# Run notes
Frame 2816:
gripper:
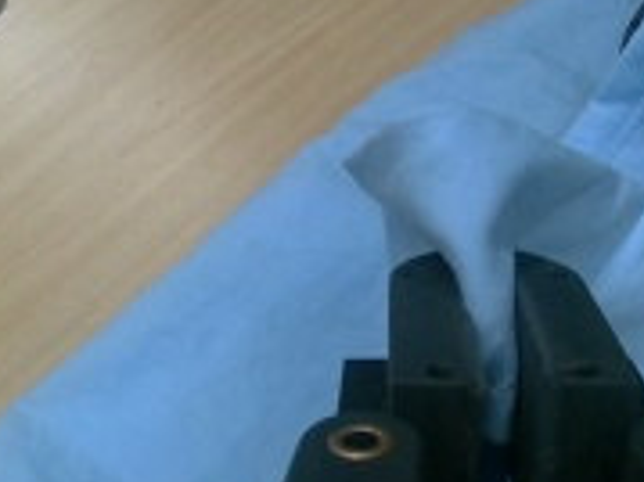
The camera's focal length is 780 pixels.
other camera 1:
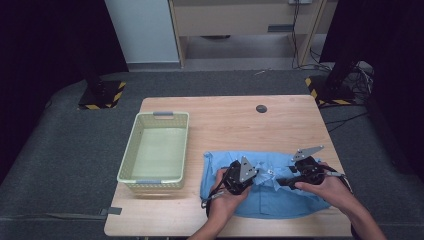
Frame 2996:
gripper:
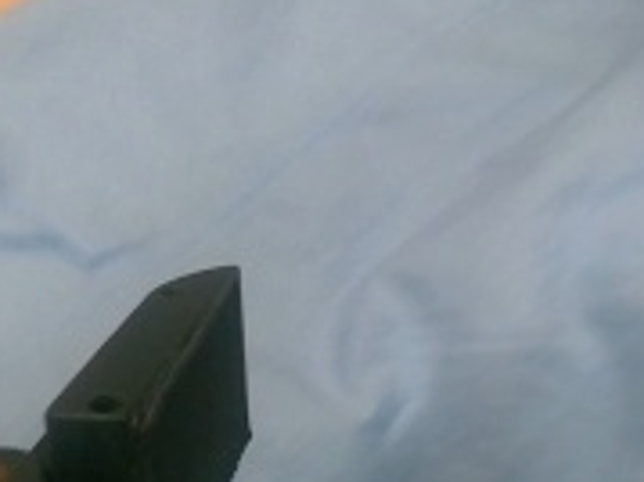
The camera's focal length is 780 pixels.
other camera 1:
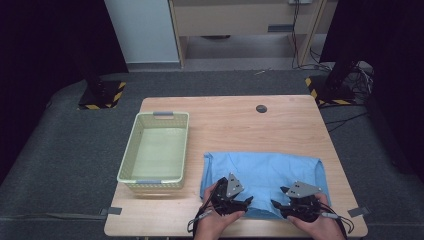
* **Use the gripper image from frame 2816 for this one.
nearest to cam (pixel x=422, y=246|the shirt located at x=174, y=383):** Pixel x=422, y=246
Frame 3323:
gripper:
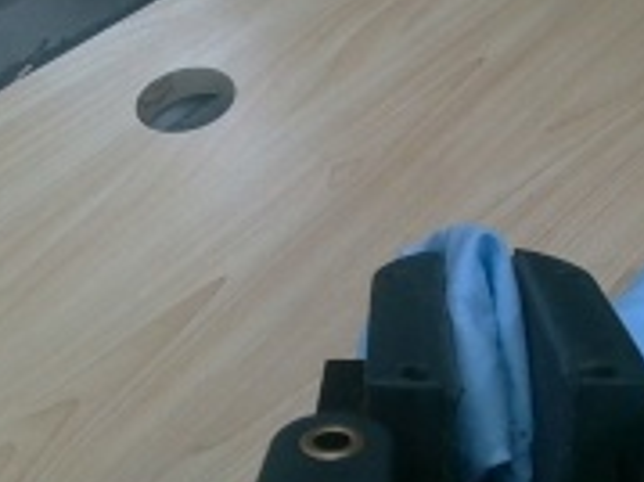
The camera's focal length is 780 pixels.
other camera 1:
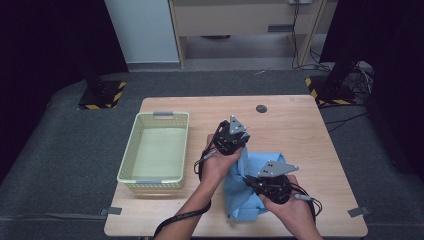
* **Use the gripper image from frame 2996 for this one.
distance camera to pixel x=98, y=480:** 7 centimetres
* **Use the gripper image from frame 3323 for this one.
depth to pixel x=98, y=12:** 155 centimetres
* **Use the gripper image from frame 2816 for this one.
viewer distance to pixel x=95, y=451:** 20 centimetres
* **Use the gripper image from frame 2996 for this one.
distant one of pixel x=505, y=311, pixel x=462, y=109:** Pixel x=462, y=109
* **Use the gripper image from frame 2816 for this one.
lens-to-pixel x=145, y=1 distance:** 36 centimetres
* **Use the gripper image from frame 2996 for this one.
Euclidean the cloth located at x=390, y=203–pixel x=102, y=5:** 12 centimetres
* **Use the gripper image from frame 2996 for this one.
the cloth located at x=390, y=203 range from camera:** 19 centimetres
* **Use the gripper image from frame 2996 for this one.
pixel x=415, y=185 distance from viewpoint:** 20 centimetres
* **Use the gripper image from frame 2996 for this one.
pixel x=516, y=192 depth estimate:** 19 centimetres
